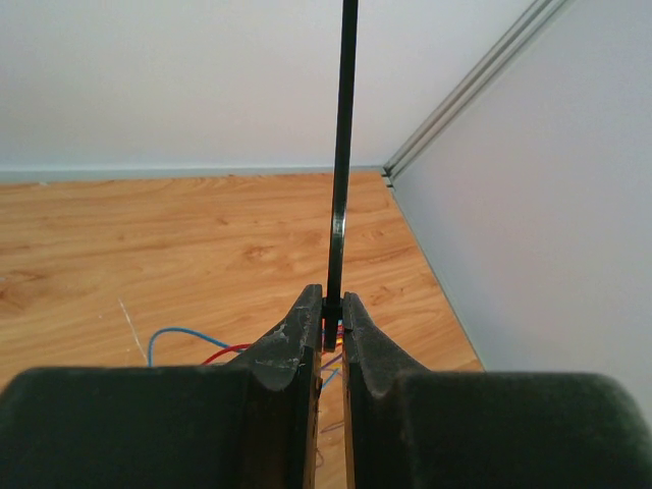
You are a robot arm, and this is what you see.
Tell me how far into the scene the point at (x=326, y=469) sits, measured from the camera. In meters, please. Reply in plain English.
From the lens, the point at (x=326, y=469) is about 0.523 m away.
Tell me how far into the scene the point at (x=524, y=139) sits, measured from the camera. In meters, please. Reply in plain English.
From the lens, the point at (x=524, y=139) is about 0.708 m away.
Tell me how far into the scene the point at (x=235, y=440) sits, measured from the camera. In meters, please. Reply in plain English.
From the lens, the point at (x=235, y=440) is about 0.030 m away.
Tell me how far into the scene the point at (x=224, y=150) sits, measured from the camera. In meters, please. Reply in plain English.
From the lens, the point at (x=224, y=150) is about 0.665 m away.
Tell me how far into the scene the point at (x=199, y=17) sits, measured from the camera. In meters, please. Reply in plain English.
From the lens, the point at (x=199, y=17) is about 0.444 m away.
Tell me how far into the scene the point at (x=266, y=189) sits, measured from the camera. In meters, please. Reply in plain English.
From the lens, the point at (x=266, y=189) is about 0.711 m away.
